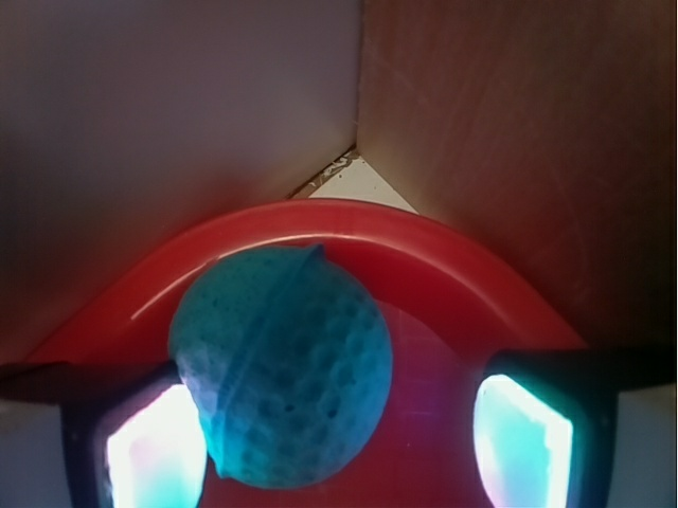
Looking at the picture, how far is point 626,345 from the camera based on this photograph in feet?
0.190

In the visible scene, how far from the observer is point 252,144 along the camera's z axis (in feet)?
0.226

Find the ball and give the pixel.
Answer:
(281,365)

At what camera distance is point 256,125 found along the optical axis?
6.5 cm

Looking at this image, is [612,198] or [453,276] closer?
[612,198]

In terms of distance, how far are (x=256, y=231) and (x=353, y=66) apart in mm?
38

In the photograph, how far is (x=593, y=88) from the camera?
3.5cm

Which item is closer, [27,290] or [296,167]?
[27,290]

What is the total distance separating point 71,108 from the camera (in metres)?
0.041

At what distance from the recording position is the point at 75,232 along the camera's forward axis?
0.186 ft

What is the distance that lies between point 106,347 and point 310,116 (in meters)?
0.065

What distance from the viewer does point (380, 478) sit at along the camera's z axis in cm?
7.4

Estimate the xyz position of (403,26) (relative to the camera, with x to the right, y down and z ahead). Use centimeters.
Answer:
(1.2, -3.6, 5.2)

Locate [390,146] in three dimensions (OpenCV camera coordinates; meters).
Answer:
(0.016, -0.026, 0.082)

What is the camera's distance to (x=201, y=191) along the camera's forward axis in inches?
2.75

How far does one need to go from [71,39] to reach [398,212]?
59 mm

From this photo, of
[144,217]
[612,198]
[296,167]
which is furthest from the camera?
[296,167]
